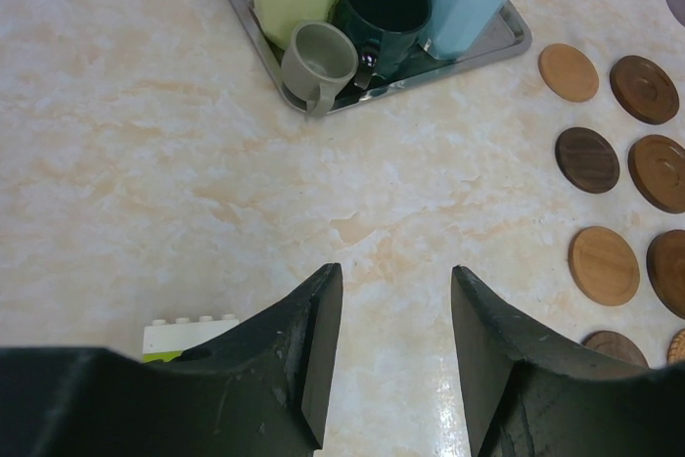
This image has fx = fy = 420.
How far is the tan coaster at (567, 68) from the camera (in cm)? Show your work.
Real size ≈ 9.0 cm
Opposite edges: (545, 48), (592, 96)
Size in pixels = √((592 − 545)² + (96 − 48)²) = 67 px
Depth = focal length × real size / size in pixels = 420 × 9.0 / 67 = 56.4 cm
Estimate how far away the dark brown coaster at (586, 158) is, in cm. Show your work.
Real size ≈ 9.0 cm
Opposite edges: (561, 134), (614, 186)
Size in pixels = √((614 − 561)² + (186 − 134)²) = 74 px
Depth = focal length × real size / size in pixels = 420 × 9.0 / 74 = 51.1 cm
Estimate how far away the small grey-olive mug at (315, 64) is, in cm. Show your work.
Real size ≈ 7.6 cm
Opposite edges: (295, 95), (339, 30)
Size in pixels = √((339 − 295)² + (95 − 30)²) = 78 px
Depth = focal length × real size / size in pixels = 420 × 7.6 / 78 = 40.9 cm
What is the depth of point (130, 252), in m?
0.339
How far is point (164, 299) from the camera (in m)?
0.335
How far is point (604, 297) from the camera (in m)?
0.449
